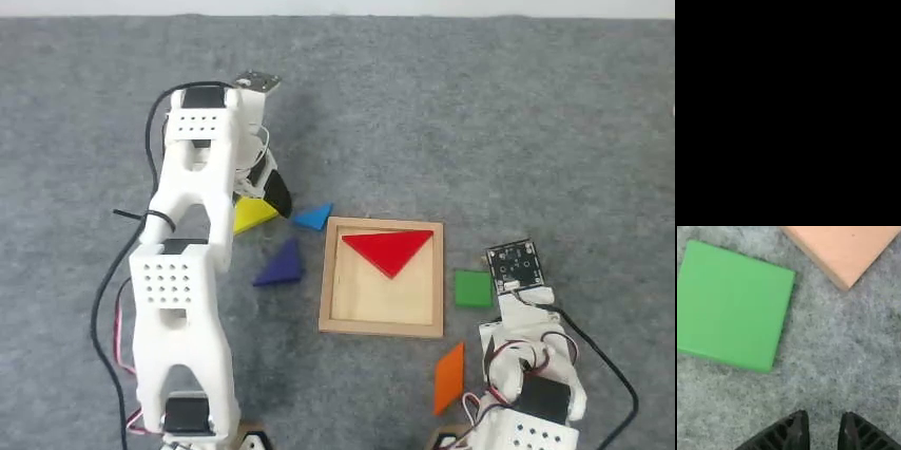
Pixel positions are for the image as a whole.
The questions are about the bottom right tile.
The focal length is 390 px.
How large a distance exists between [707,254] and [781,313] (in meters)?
0.028

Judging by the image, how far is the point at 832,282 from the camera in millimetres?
139

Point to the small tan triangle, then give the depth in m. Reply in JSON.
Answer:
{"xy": [844, 245], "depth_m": 0.134}

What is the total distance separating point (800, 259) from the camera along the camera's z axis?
138 millimetres

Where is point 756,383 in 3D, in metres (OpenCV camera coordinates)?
(-0.011, 0.015, 0.131)

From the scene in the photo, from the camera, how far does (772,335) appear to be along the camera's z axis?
12.5 cm

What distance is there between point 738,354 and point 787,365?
18 millimetres

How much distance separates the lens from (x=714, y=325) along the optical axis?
0.405ft

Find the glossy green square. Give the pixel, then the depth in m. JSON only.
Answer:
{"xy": [728, 305], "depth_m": 0.125}

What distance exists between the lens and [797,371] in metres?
0.133

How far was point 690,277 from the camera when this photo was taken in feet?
0.409

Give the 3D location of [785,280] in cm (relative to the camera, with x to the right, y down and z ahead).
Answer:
(-0.1, -1.9, 12.9)

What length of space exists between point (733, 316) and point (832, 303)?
3.5 centimetres

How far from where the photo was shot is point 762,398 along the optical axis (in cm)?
13.1

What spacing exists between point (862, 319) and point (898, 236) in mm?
35

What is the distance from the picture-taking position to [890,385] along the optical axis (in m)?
0.137
